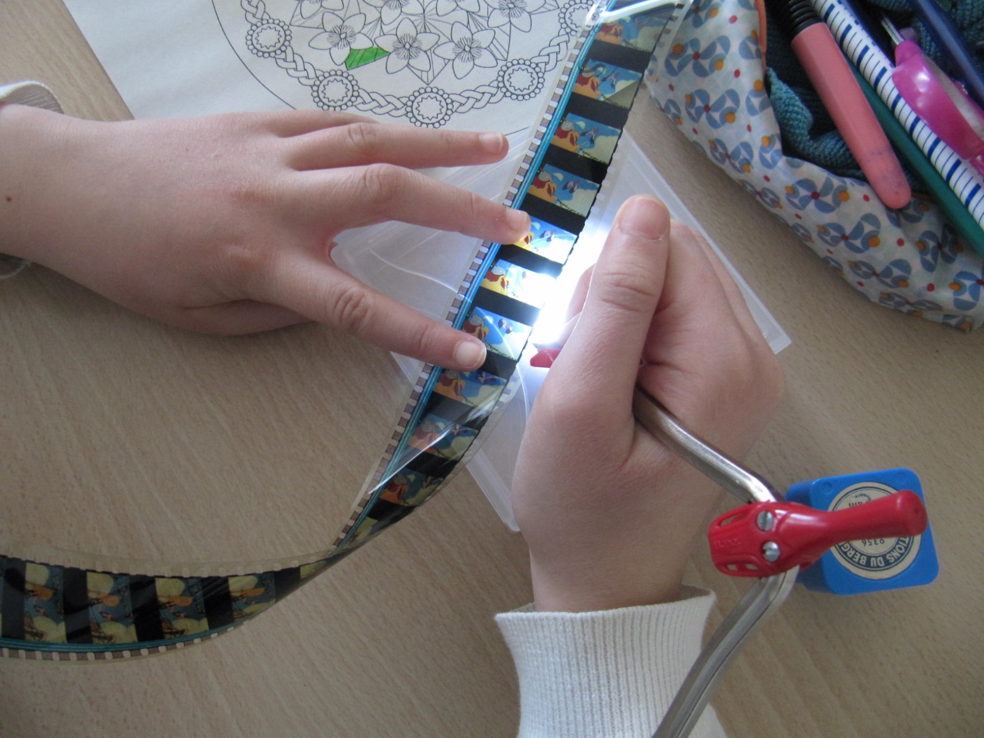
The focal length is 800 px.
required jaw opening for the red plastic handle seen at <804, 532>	1.9 cm
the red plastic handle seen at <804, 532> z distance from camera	25.7 cm
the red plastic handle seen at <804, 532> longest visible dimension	7.0 cm
